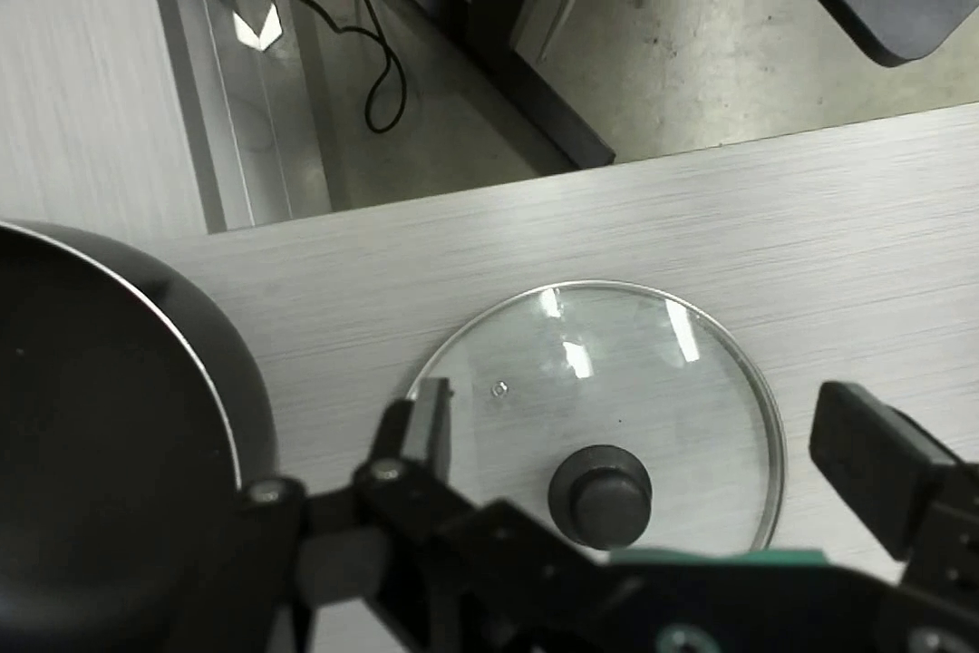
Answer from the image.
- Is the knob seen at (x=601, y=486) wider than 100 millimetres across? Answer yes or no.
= No.
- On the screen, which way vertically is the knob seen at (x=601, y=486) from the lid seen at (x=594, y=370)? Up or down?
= down
